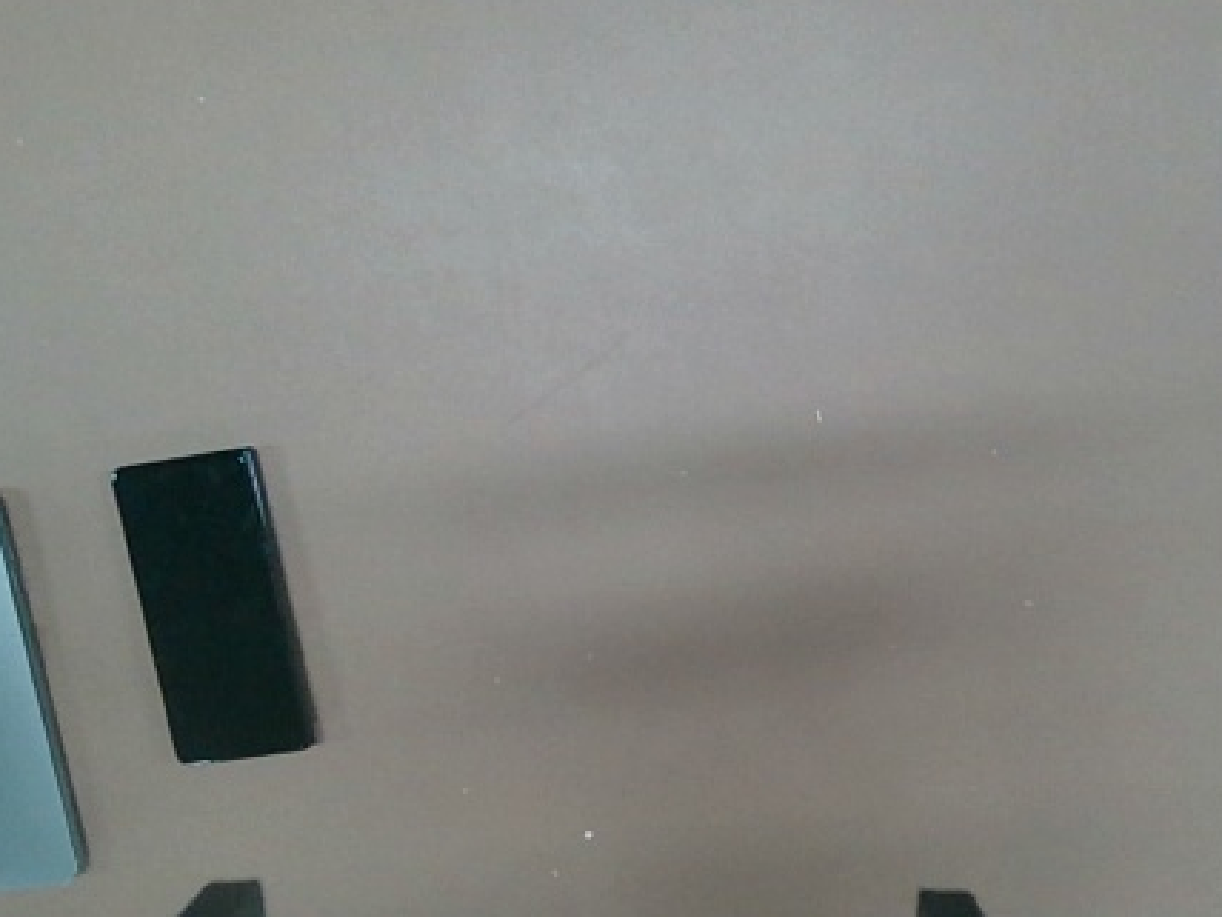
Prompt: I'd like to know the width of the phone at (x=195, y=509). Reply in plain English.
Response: 0.075m

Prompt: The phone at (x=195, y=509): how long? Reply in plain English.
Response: Best guess, 0.158m.

